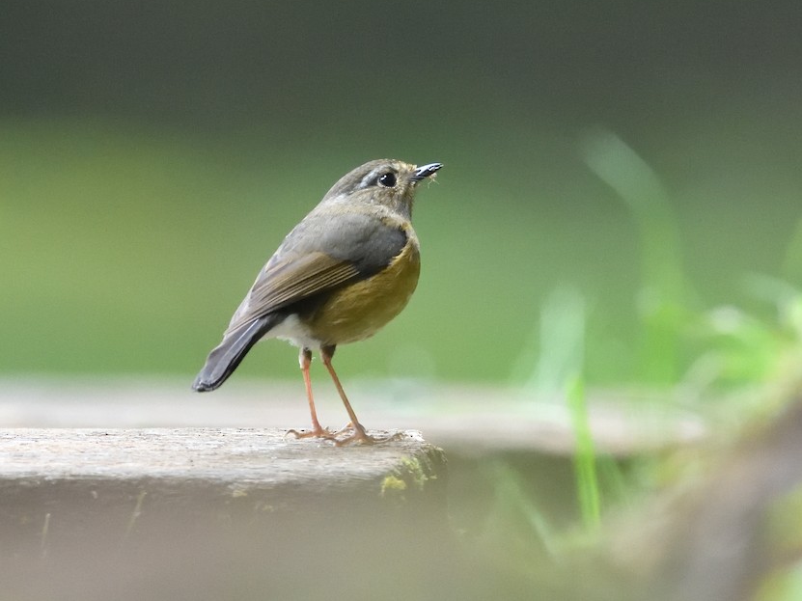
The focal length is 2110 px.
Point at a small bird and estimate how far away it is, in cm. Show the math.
Pixel: (332, 281)
Opposite edges: (212, 389), (411, 165)
Apparent size = sqrt((411 - 212)^2 + (389 - 165)^2) = 300 px
True size: about 11.3 cm
Depth = focal length * true size / apparent size = 2110 * 11.3 / 300 = 79.5 cm
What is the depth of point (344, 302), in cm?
78.7
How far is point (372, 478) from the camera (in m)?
0.663
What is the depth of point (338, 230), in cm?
80.9
